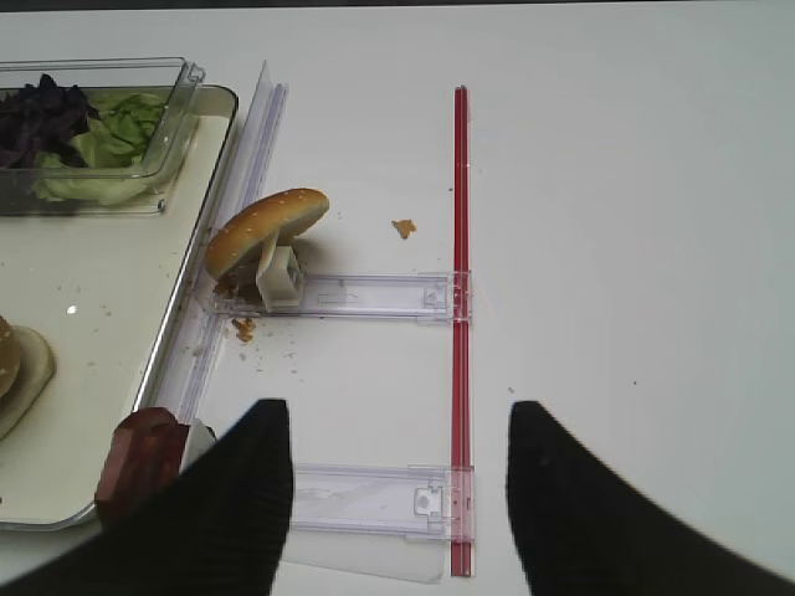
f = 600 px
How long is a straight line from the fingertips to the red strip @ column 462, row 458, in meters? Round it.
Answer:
0.24 meters, roughly.
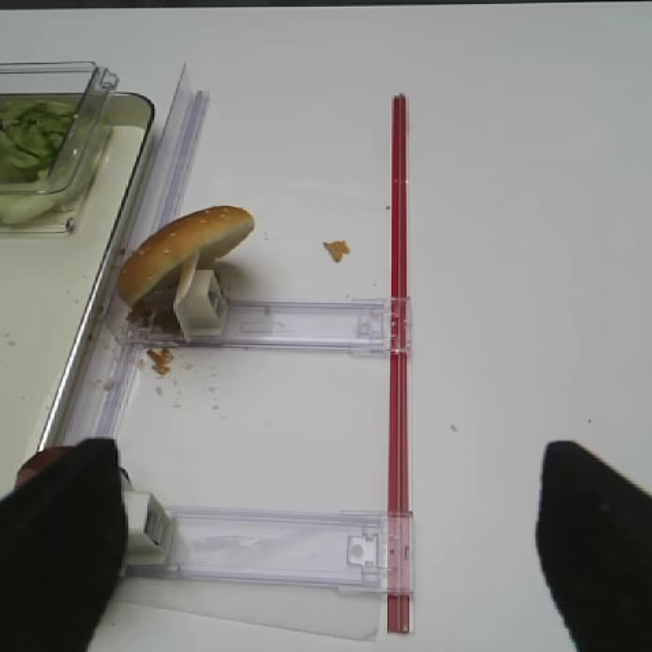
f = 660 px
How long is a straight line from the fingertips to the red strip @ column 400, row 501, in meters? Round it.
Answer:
0.24 meters, roughly.
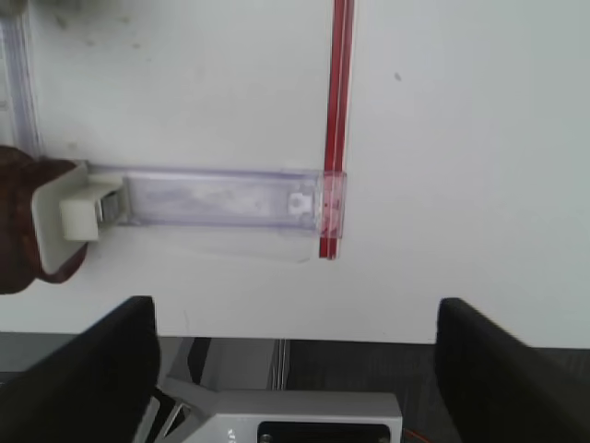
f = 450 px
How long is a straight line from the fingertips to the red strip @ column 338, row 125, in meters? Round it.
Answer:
0.15 meters, roughly.
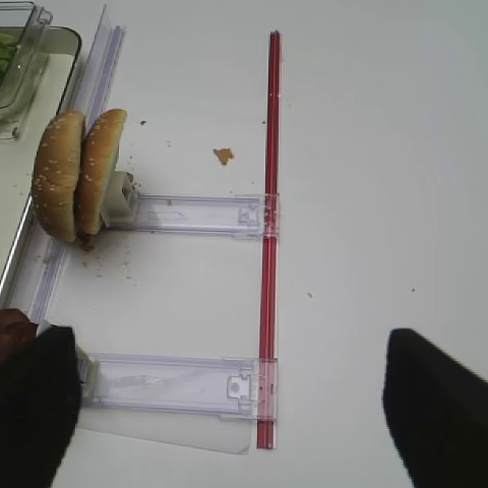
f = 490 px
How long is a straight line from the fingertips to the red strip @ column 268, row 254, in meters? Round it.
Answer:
0.26 meters, roughly.
